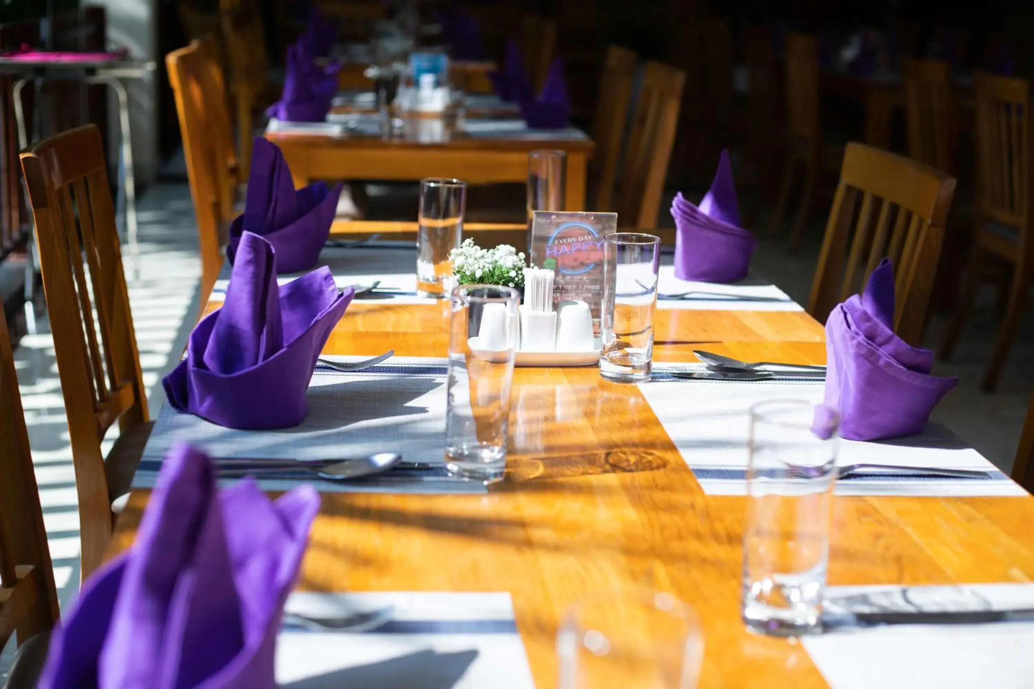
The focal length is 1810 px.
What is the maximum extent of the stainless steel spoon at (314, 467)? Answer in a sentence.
Tip to tip, the stainless steel spoon at (314, 467) measures about 0.16 meters.
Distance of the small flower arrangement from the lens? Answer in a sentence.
The photo places the small flower arrangement at a depth of 2.00 meters.
